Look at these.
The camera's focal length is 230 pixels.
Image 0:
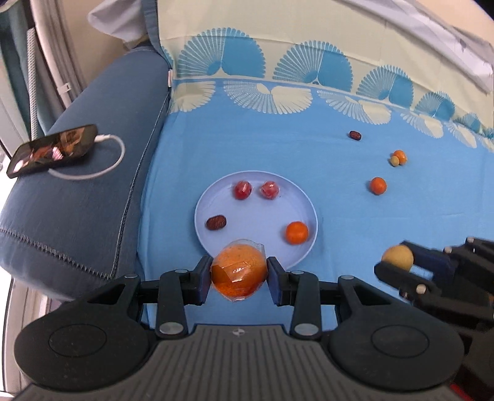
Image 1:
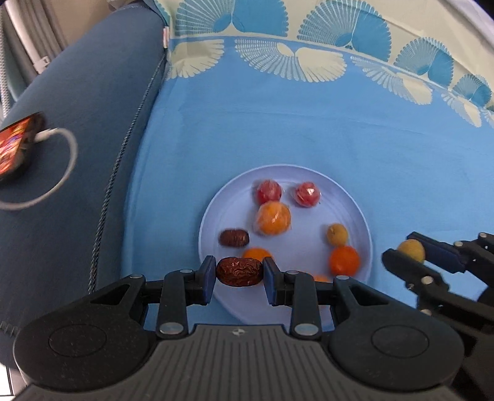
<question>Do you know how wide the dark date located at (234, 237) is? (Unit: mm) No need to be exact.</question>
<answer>21 mm.</answer>
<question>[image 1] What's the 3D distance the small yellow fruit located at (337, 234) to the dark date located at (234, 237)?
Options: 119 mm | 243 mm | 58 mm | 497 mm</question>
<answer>119 mm</answer>
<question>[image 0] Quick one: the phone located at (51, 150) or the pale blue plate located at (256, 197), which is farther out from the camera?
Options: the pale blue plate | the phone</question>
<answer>the pale blue plate</answer>
